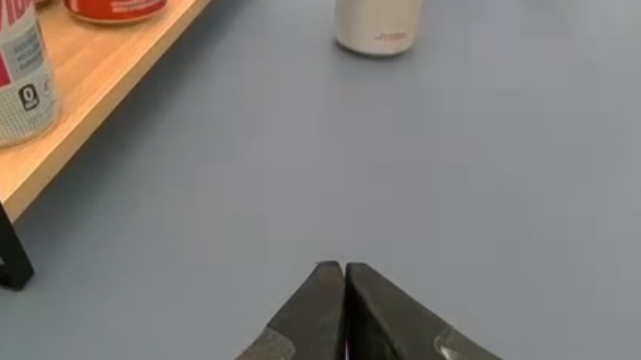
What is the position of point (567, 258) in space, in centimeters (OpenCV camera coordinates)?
(12.8, 4.1, 26.9)

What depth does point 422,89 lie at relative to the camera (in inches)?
15.29

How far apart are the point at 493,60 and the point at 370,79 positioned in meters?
0.117

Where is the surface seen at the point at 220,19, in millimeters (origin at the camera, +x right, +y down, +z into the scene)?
(-88, -140, 449)

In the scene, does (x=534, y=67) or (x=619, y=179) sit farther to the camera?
(x=534, y=67)

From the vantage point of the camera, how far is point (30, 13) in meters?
0.215

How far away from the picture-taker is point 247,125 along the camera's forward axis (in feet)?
1.091

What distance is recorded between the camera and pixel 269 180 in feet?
0.962

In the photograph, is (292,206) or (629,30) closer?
(292,206)

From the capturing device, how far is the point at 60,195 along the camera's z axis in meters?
0.268

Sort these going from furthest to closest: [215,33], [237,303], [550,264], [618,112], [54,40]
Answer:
[215,33] > [618,112] > [54,40] > [550,264] > [237,303]

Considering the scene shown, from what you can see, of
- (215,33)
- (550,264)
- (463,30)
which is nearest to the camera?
(550,264)

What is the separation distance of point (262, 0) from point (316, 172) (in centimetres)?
25.3

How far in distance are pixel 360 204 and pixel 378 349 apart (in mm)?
210

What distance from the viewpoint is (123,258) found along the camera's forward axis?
0.240 m

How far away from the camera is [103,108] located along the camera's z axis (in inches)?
10.41

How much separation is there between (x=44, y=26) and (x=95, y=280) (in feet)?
0.582

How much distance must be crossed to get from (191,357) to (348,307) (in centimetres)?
13.9

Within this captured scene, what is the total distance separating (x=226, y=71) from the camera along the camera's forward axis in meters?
0.382

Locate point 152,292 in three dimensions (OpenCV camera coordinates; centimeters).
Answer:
(-7.6, 5.1, 22.6)

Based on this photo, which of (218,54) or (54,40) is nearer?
(54,40)

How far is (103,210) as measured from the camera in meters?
0.263

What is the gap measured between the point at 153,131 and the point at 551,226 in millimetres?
241
